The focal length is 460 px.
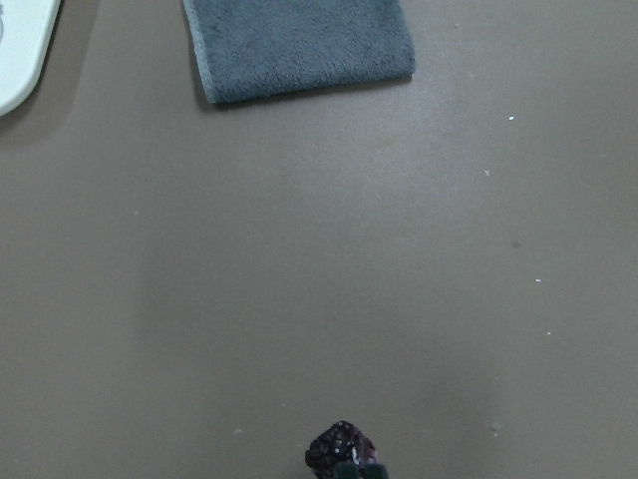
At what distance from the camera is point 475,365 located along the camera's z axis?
0.772ft

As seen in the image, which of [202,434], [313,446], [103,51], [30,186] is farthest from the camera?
[103,51]

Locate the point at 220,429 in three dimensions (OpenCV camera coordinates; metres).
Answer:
(-0.048, 0.093, 0.223)

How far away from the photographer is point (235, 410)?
22.6cm

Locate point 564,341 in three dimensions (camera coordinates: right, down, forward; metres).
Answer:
(0.127, 0.054, 0.240)

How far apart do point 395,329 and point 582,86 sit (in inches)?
7.33

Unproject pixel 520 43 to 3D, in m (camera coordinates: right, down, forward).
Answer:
(0.123, -0.119, 0.281)

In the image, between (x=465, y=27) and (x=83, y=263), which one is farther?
(x=465, y=27)

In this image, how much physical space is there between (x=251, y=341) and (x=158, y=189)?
3.81 inches

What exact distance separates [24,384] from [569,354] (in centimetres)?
27.4

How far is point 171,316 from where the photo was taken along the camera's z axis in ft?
0.770

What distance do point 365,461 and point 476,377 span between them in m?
0.093

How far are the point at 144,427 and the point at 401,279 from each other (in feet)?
0.482

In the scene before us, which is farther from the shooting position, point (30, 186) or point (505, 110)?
point (505, 110)

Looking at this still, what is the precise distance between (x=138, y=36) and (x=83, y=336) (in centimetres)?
17.3

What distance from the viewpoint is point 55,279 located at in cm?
23.7

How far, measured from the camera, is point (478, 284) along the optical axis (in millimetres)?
245

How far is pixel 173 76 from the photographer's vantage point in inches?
10.47

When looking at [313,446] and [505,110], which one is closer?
[313,446]

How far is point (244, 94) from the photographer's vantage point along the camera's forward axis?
0.838 ft

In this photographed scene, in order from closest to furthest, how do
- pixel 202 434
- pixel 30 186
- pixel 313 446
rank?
pixel 313 446, pixel 202 434, pixel 30 186

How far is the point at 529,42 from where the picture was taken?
0.924 ft

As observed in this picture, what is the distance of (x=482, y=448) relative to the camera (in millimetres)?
226
